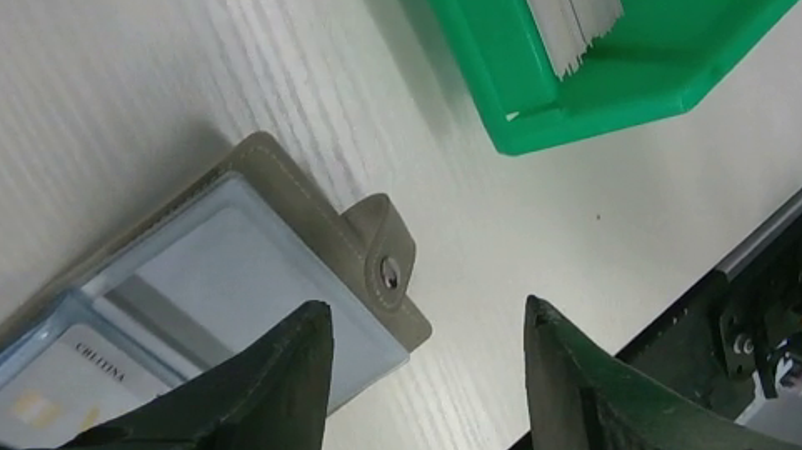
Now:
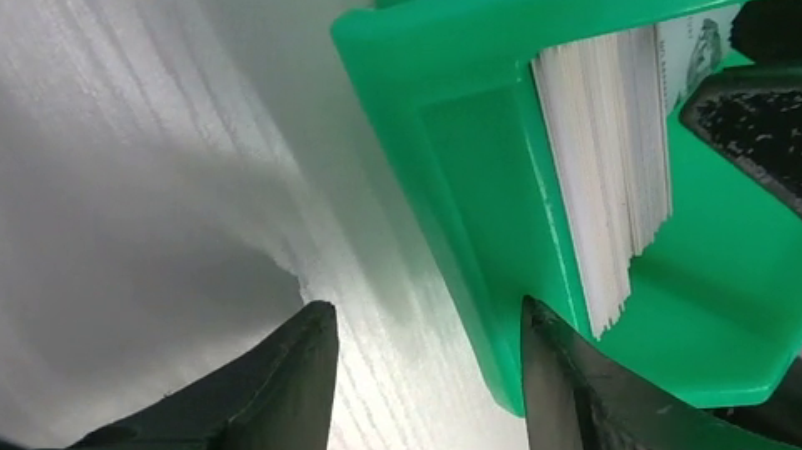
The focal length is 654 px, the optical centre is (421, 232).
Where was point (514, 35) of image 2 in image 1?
out of view
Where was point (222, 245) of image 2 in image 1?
out of view
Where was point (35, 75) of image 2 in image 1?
out of view
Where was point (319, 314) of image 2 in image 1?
on the gripper
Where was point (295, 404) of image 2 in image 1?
on the gripper
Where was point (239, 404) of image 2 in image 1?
on the gripper
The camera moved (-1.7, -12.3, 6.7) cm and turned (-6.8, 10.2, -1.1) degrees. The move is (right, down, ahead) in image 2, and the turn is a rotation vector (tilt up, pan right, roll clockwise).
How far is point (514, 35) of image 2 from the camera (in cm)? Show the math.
Same point in image 1: out of view, so can't triangulate
Depth by eye ≈ 10.1 cm
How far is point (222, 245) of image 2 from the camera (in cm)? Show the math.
Same point in image 1: out of view, so can't triangulate
Depth by eye ≈ 13.2 cm
